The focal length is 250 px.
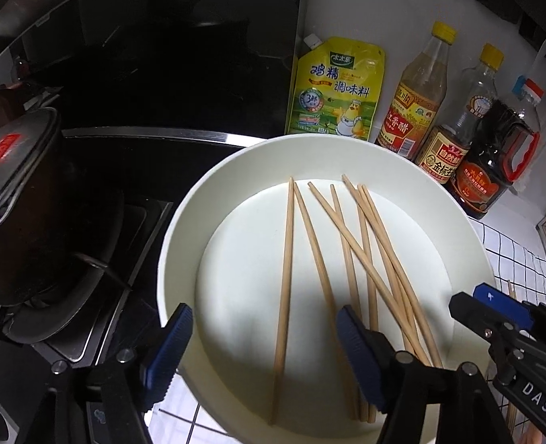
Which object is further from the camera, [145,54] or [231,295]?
[145,54]

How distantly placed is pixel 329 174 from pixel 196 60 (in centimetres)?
22.8

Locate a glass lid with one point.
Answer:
(4, 199)

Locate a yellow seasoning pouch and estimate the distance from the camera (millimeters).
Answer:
[338, 91], 315 millimeters

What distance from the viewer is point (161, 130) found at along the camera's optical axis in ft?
1.183

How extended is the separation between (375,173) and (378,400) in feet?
0.807

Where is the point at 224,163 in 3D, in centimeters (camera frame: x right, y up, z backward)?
(-4.1, 5.1, -20.3)

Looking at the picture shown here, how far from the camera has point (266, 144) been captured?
226mm

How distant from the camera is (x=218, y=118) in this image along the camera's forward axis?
0.335 meters

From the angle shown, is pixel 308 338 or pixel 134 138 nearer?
pixel 308 338

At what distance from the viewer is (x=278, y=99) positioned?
0.293m

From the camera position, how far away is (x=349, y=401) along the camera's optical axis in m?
0.146

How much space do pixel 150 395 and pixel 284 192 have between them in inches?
9.03

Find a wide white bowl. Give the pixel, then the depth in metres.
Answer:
(169,247), 0.153 metres

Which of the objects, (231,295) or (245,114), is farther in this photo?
(245,114)

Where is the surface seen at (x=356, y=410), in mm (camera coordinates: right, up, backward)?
(66, -142, -140)

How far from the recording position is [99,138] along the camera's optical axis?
0.361 metres

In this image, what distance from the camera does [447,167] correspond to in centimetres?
29.0

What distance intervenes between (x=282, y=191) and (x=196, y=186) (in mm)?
106

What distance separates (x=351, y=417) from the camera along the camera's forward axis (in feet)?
0.451
